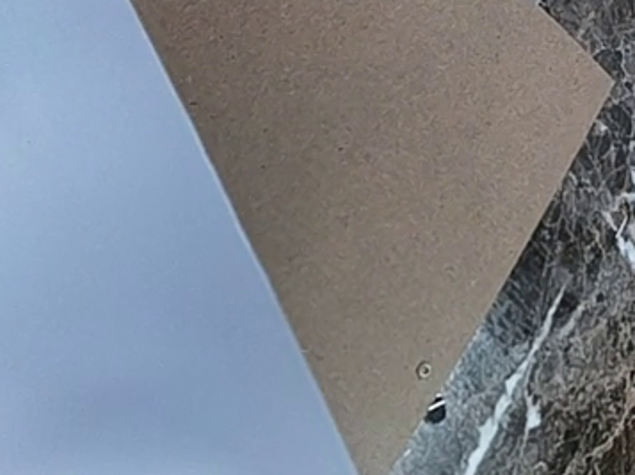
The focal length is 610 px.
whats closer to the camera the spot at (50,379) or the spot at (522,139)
spot at (50,379)
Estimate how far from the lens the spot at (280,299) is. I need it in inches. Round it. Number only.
7
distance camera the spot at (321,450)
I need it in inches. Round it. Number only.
7
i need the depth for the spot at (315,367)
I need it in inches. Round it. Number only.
7
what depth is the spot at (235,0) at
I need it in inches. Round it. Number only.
7
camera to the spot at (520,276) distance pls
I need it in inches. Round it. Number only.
8
